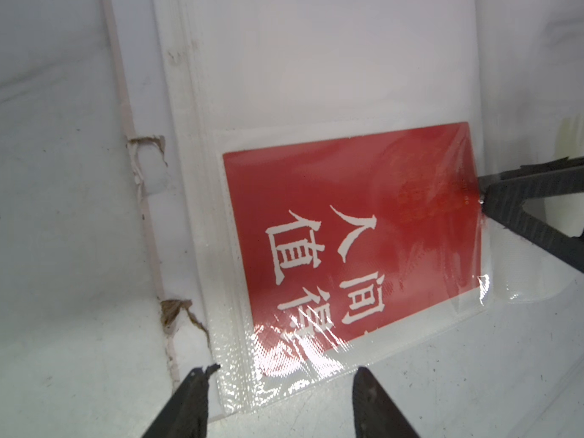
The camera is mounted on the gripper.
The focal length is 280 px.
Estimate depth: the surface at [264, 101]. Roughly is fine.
It's 13 cm away.
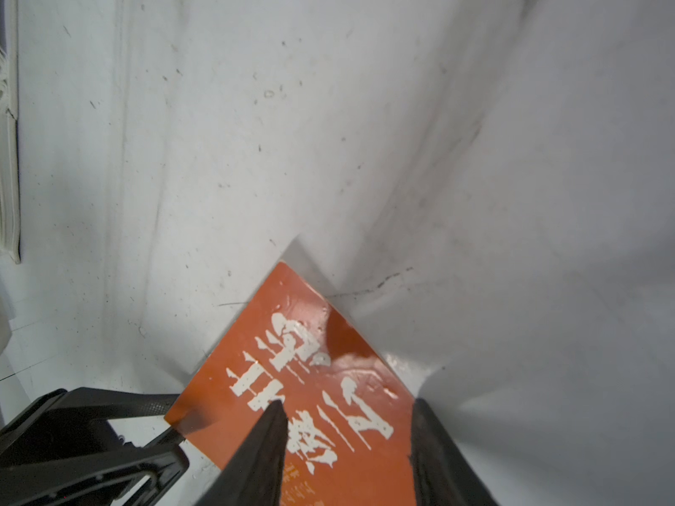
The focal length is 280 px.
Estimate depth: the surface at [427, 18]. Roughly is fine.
It's 6 cm away.
